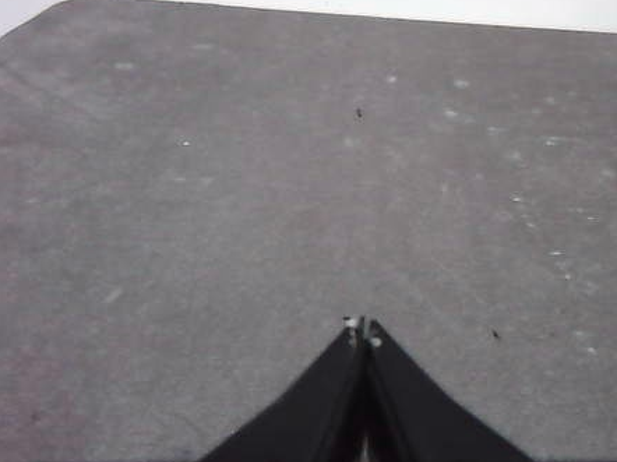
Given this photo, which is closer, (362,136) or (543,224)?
(543,224)

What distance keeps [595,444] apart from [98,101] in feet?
1.391

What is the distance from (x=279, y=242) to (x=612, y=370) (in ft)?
0.591

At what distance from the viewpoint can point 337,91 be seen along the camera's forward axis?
0.539 meters

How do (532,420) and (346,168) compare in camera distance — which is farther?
(346,168)

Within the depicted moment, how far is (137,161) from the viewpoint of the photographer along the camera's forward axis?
1.411ft

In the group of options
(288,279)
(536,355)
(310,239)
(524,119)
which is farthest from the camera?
(524,119)

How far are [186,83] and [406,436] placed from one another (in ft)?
1.629

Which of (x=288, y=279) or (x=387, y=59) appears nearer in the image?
(x=288, y=279)

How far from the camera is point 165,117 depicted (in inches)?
19.18

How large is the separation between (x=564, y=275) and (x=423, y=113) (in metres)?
0.216

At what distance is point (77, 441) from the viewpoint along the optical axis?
0.818ft

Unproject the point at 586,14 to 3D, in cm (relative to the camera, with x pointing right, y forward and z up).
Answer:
(31.3, 68.8, 24.4)

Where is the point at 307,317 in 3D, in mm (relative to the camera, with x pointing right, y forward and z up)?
(0, 305, -41)

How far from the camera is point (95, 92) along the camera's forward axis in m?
0.521

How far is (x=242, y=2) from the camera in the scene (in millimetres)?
730

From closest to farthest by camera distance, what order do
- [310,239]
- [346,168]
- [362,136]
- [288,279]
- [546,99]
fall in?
[288,279] → [310,239] → [346,168] → [362,136] → [546,99]

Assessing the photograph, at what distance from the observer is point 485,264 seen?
13.43 inches

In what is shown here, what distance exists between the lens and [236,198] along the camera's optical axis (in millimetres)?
393

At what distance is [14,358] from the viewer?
11.23 inches

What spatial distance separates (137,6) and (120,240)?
0.460 metres

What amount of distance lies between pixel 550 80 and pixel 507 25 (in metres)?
0.164

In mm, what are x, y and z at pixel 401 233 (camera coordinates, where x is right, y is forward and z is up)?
(54, 365, -2)
